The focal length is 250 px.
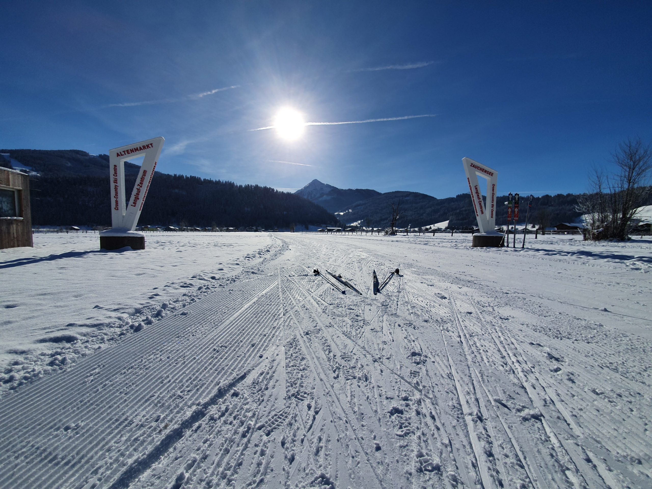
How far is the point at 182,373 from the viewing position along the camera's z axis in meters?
2.61

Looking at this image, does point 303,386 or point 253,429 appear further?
point 303,386

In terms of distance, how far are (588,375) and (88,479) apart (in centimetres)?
422

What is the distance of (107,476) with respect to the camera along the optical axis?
1.53 metres

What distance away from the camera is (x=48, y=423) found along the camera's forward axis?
6.26 ft

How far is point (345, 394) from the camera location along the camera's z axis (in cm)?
230

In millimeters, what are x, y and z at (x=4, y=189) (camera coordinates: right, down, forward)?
(-14276, -2461, 11312)

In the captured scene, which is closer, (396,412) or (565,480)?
(565,480)

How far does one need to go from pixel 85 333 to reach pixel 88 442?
7.18 feet

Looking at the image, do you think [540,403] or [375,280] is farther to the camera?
[375,280]

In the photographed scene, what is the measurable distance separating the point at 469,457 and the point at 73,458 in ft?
8.47

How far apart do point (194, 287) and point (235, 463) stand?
4.87 meters

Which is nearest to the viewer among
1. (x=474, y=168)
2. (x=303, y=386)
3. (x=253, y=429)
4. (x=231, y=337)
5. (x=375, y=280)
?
(x=253, y=429)

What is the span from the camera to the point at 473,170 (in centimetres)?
1872

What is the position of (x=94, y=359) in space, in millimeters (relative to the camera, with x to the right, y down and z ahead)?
(-2565, 1275, 2822)

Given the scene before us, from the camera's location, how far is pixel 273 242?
76.6 ft

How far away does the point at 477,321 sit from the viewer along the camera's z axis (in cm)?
395

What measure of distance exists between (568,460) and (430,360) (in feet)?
4.17

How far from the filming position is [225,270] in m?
7.95

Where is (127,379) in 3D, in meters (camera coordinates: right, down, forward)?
(-1.94, 1.32, 2.48)

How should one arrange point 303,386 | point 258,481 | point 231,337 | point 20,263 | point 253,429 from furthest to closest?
point 20,263 > point 231,337 > point 303,386 > point 253,429 > point 258,481

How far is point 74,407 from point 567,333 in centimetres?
564

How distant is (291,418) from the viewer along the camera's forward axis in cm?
202
